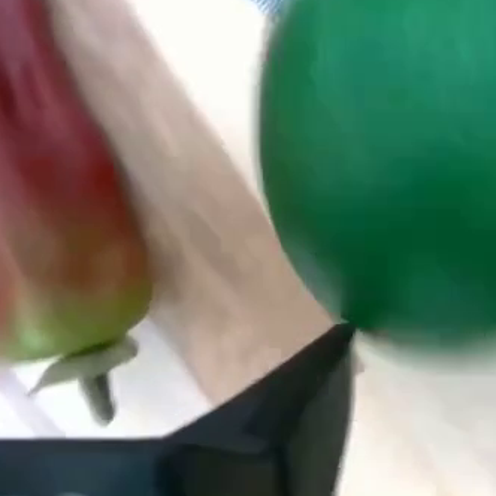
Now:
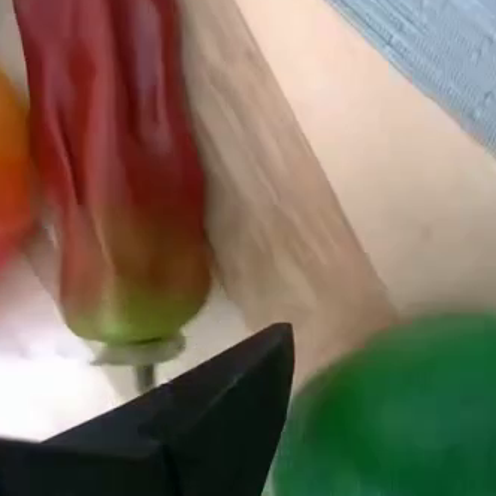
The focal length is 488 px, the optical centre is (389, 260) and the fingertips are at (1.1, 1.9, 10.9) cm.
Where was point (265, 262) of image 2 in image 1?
[178, 266]
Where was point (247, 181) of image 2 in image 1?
[146, 181]
